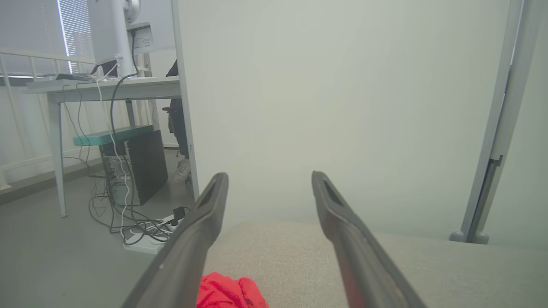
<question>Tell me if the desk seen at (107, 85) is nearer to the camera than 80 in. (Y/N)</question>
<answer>Y</answer>
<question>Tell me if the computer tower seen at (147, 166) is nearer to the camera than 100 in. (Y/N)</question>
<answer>Y</answer>
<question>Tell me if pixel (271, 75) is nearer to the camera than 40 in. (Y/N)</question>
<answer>Y</answer>
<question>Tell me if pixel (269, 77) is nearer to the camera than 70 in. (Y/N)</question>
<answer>Y</answer>
